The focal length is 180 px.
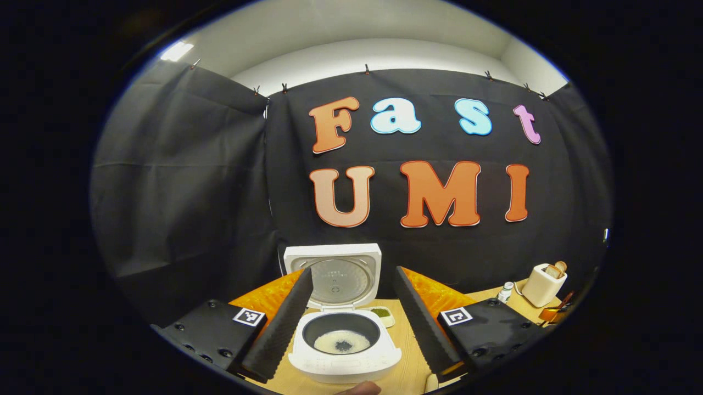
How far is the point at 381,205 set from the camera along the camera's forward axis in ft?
2.461

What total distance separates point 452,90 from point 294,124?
3.029 ft

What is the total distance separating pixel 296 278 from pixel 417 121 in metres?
0.822

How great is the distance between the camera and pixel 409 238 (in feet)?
2.358

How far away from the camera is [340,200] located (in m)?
0.828

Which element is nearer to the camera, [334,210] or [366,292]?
[366,292]

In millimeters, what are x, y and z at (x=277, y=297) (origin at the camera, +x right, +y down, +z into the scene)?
(-50, 74, 93)

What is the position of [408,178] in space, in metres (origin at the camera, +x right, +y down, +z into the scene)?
(0.235, -0.103, 0.701)

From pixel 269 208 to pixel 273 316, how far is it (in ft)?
3.329

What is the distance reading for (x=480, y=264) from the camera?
614 mm

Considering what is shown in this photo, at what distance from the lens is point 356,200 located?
2.602ft

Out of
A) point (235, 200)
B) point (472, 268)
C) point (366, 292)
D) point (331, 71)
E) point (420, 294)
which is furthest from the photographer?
point (331, 71)

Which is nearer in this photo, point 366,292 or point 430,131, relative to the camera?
point 366,292

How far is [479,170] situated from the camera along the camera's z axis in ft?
1.977

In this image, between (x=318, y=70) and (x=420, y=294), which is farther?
(x=318, y=70)

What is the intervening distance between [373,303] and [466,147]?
35.37 inches

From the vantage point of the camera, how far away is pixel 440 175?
66.2 centimetres

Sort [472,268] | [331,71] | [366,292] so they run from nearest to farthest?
1. [366,292]
2. [472,268]
3. [331,71]

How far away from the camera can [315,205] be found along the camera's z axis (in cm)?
90.2

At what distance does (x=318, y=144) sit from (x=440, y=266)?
0.911 metres

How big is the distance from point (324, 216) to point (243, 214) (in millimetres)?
428

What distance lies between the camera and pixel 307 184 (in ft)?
3.053

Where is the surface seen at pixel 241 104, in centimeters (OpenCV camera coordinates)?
(-68.6, -67.5, 77.7)
